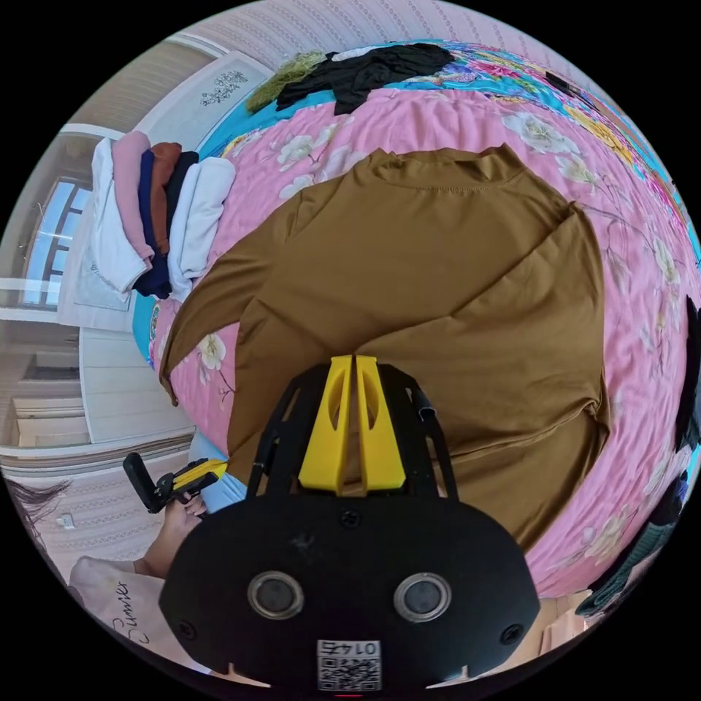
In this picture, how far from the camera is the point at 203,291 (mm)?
about 317 mm
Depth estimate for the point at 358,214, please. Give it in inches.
about 8.1 in
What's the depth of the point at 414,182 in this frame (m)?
about 0.178 m
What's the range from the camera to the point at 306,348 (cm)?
about 22.6 cm
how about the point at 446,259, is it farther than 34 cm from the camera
no
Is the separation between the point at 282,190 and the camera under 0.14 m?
no
